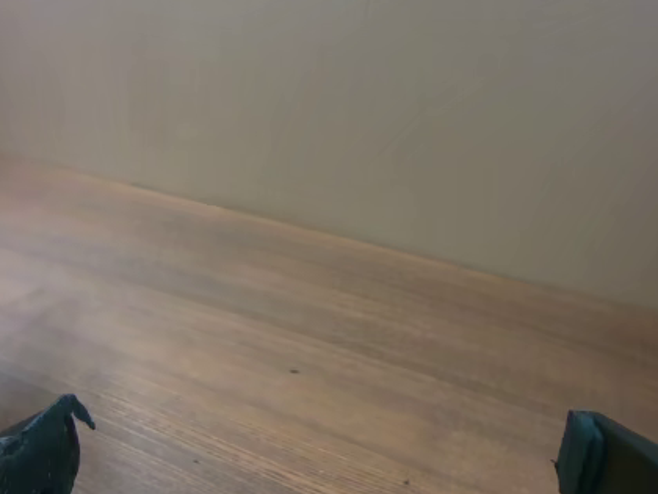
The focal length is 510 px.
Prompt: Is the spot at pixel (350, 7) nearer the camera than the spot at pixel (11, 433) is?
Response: No.

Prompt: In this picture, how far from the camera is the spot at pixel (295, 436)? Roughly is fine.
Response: Roughly 0.34 m.

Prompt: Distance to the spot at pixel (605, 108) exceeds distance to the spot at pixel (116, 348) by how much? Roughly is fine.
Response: Roughly 0.11 m.

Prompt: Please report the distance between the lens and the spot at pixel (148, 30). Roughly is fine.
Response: Roughly 0.66 m.

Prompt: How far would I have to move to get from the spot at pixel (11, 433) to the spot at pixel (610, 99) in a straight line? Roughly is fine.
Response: Roughly 0.58 m.

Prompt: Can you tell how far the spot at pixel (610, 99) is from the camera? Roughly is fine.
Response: Roughly 0.52 m.

